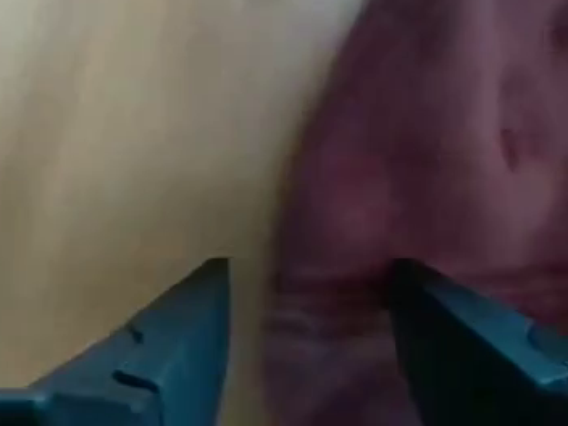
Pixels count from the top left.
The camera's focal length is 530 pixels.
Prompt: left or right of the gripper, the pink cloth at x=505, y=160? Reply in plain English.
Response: Confirmed: right.

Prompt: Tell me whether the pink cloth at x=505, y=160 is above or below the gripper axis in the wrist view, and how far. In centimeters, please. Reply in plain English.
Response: Target offset 2.2 centimeters up.

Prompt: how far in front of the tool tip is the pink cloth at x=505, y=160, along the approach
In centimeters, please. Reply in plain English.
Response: 1.2 centimeters or so.

